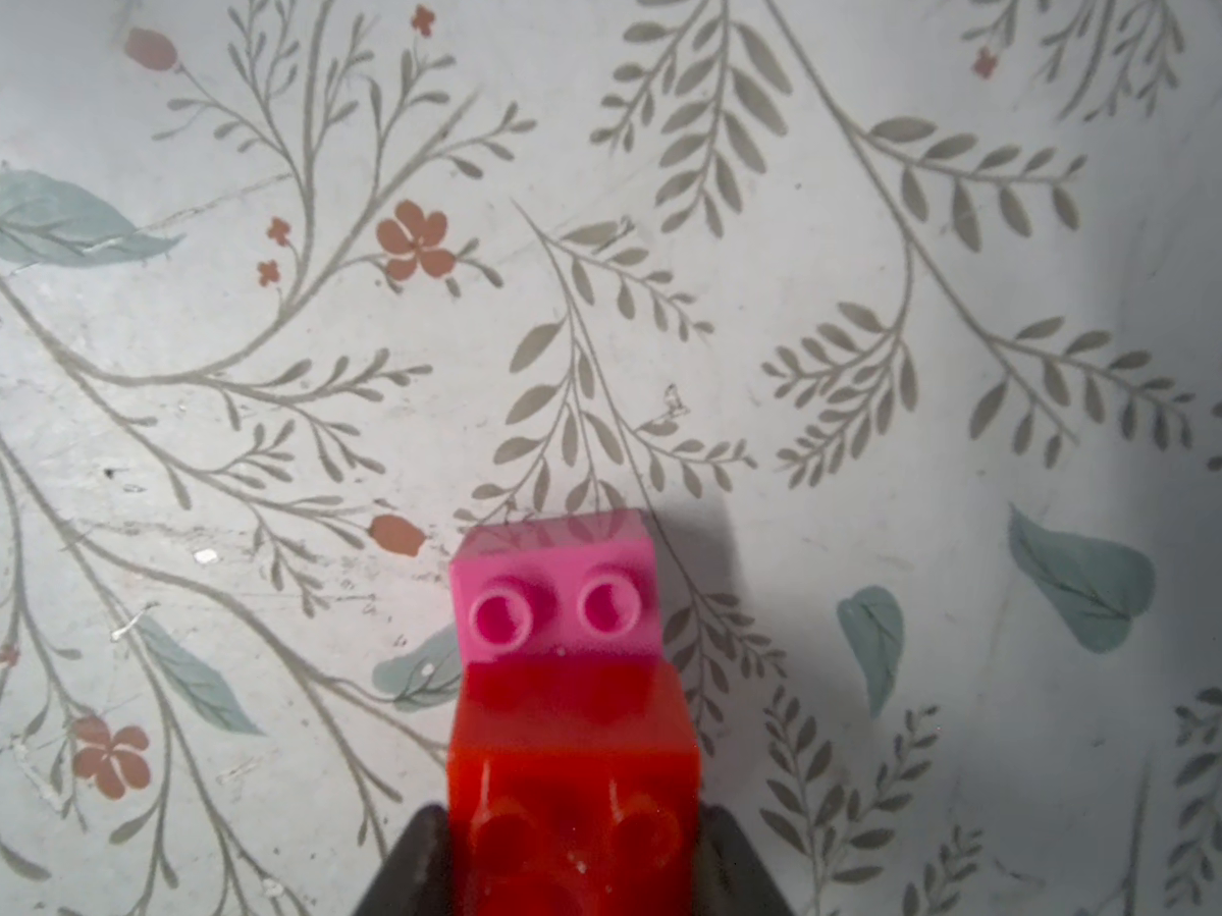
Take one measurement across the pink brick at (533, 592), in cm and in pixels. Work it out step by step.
Real size ≈ 3.1 cm
Edges: (454, 599), (655, 583)
Size in pixels = √((655 - 454)² + (599 - 583)²) = 202 px
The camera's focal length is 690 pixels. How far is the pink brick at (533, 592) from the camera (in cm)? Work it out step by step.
Depth = focal length × real size / size in pixels = 690 × 3.1 / 202 = 10.6 cm
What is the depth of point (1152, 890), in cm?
13.4
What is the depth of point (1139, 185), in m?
0.12
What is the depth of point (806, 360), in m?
0.12
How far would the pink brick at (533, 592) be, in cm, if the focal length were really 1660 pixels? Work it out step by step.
Depth = focal length × real size / size in pixels = 1660 × 3.1 / 202 = 25.5 cm
